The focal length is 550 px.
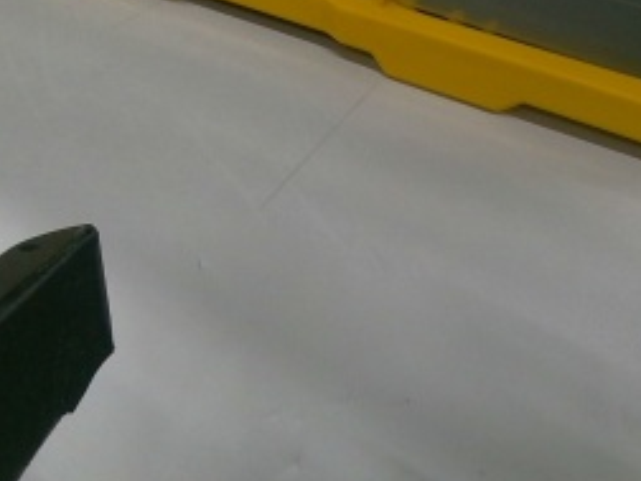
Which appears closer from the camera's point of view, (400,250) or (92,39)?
(400,250)

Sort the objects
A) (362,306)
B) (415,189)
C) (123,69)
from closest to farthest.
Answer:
(362,306), (415,189), (123,69)

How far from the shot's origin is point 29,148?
0.629 ft

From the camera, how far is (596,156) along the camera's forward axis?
203 millimetres

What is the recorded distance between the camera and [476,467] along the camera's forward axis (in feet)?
0.41

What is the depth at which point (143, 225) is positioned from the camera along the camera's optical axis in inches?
6.69

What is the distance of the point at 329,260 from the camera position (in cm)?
16.4

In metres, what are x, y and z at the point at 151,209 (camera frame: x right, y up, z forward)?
(-0.053, 0.010, 0.175)

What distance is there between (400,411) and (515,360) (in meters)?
0.04

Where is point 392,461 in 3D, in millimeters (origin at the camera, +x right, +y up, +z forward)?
(16, -50, 125)

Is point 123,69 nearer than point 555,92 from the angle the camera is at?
No

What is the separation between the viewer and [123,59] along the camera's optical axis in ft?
0.76

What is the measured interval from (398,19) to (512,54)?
0.154ft

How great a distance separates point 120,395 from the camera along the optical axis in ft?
0.43

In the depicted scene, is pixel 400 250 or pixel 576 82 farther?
pixel 576 82

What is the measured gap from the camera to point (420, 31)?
21.1cm

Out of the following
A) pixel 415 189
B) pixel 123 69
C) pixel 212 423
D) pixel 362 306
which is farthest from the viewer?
pixel 123 69

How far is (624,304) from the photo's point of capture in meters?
0.16

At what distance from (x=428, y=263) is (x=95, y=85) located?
5.89 inches

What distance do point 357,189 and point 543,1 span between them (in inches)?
3.81

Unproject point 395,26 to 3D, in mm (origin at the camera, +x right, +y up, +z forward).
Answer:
(30, 84, 214)

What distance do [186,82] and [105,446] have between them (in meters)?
0.15
